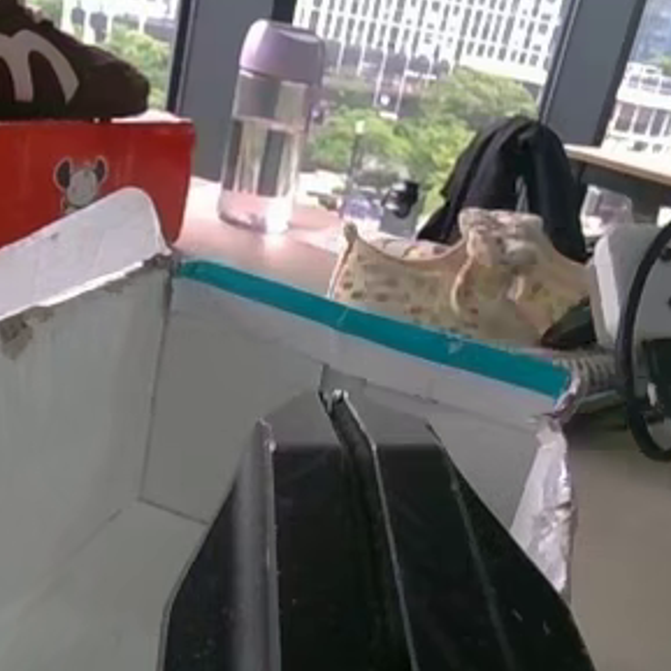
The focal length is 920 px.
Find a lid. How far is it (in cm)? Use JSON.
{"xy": [279, 49], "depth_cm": 70.6}
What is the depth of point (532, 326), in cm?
50.6
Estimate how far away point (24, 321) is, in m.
0.234
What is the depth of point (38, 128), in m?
0.514
